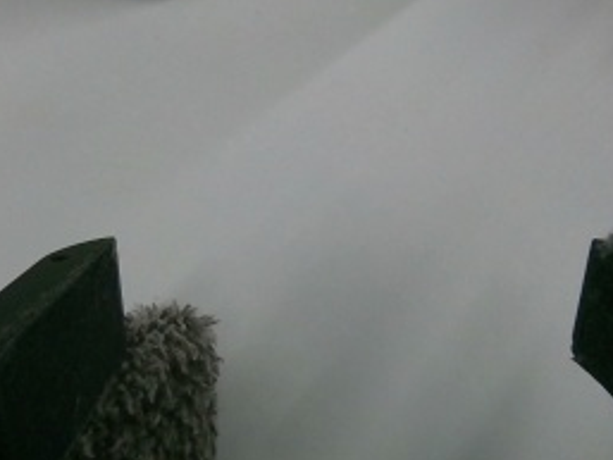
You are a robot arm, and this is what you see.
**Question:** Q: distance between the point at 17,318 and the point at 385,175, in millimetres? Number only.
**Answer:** 138

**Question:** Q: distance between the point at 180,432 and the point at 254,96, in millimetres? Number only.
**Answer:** 145

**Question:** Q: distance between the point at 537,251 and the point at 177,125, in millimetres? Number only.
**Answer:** 136

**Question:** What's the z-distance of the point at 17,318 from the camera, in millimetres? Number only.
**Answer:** 64

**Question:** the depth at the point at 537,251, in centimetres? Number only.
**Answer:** 16.3

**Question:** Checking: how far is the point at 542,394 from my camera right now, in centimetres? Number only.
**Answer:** 13.6

